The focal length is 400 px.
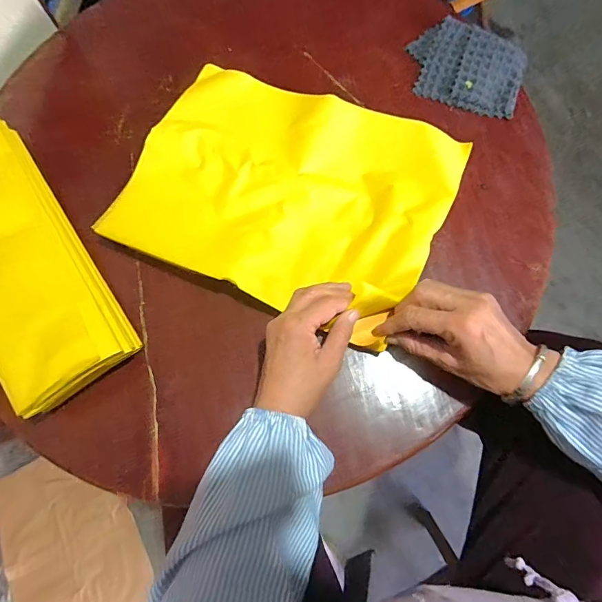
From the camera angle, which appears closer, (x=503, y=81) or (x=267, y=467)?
(x=267, y=467)

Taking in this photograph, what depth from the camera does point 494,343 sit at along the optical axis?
343 mm

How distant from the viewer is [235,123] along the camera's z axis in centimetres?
47.4

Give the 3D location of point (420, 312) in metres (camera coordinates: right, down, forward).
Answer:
(0.108, 0.010, 0.364)

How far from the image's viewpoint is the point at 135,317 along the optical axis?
445 mm

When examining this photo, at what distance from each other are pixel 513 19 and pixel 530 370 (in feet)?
4.16

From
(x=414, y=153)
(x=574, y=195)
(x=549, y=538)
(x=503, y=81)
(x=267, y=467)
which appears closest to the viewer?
(x=267, y=467)

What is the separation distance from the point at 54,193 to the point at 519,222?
1.833ft

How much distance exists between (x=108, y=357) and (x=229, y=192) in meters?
0.22

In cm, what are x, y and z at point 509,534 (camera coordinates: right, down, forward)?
(19.9, 22.3, 38.4)

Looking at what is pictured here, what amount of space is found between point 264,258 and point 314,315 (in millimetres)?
98

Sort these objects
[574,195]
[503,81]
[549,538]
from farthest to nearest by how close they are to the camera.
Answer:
[574,195]
[503,81]
[549,538]

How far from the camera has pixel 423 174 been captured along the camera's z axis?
0.45 meters

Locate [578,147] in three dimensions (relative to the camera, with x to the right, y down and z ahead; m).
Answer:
(0.726, -0.401, 1.051)

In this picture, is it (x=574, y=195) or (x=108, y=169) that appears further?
(x=574, y=195)

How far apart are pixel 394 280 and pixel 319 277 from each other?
7.7 cm

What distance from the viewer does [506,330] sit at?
0.35 meters

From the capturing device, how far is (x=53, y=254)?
429 millimetres

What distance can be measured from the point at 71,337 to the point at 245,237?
20.1 centimetres

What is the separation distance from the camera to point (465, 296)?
1.159 ft

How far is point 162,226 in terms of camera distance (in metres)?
0.45

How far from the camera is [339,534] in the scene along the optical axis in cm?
79.7
